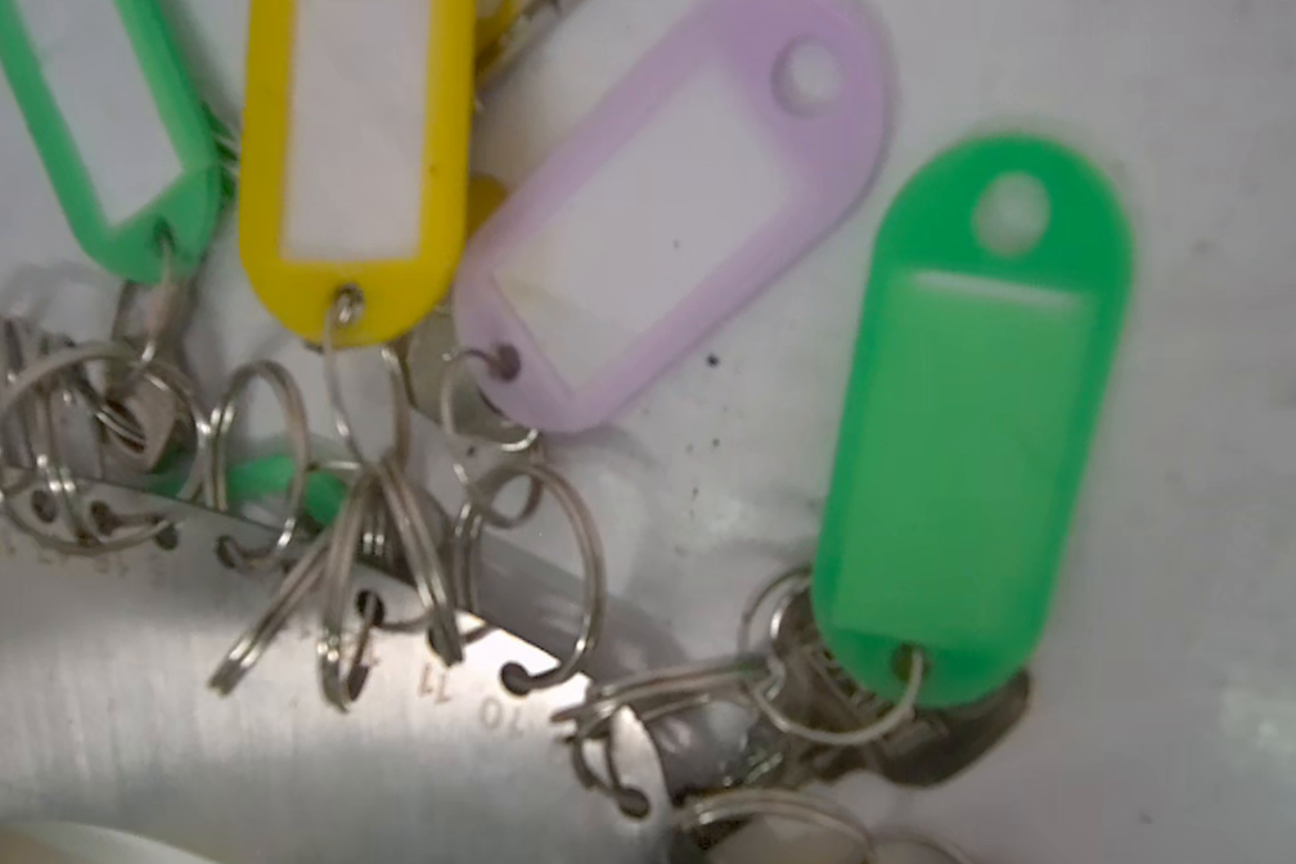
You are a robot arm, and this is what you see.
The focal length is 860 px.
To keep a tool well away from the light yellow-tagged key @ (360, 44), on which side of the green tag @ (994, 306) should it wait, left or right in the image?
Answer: right
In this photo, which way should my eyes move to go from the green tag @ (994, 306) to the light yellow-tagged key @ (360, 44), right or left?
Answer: left
